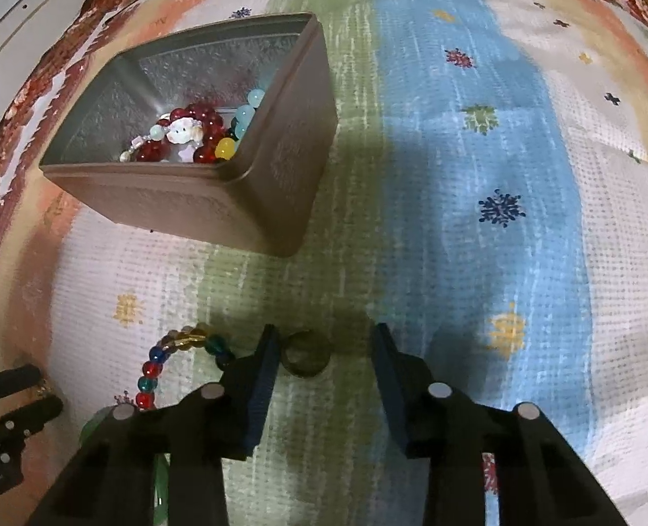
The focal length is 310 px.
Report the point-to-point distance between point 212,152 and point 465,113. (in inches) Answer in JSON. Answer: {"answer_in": 5.9}
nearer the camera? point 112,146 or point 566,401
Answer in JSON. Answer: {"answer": "point 566,401"}
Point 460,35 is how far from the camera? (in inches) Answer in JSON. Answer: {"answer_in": 6.6}
